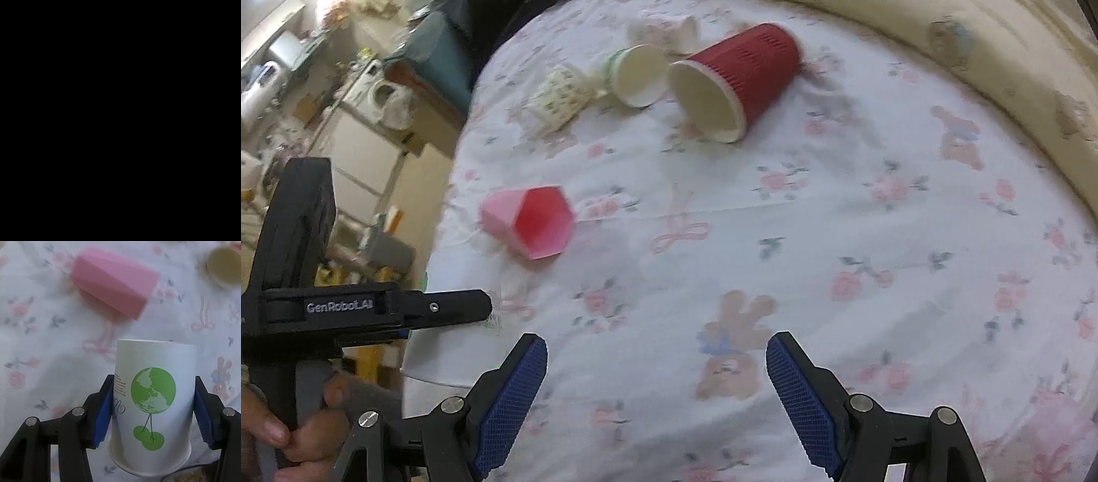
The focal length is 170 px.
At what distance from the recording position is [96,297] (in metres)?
0.186

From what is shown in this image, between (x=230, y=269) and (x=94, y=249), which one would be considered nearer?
(x=94, y=249)

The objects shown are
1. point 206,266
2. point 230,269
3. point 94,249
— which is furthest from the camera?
point 206,266

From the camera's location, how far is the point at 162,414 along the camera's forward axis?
0.086 metres

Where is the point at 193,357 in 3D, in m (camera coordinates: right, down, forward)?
(0.042, -0.002, 0.091)

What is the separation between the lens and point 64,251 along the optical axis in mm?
190

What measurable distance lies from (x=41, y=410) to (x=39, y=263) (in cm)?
18.4

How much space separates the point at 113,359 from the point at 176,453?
5.50 inches

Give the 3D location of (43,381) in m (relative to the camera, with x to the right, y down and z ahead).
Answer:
(-0.092, 0.026, 0.184)

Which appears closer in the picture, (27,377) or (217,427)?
(217,427)

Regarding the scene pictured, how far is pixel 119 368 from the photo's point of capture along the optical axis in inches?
3.87

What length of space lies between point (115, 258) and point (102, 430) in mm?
165

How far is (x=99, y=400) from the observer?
0.095 m

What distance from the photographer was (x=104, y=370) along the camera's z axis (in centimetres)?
20.6

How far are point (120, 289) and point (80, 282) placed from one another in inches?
1.97

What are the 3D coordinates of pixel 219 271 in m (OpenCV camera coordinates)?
(0.177, -0.164, 0.234)

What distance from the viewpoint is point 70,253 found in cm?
19.3

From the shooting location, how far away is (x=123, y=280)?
0.156 meters

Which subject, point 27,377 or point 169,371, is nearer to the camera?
point 169,371

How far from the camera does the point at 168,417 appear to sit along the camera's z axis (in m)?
0.087

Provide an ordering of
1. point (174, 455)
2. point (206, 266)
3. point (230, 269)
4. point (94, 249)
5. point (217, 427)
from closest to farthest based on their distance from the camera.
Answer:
point (217, 427) < point (174, 455) < point (94, 249) < point (230, 269) < point (206, 266)

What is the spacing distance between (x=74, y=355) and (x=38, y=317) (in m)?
0.066

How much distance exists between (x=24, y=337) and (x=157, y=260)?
0.223 m
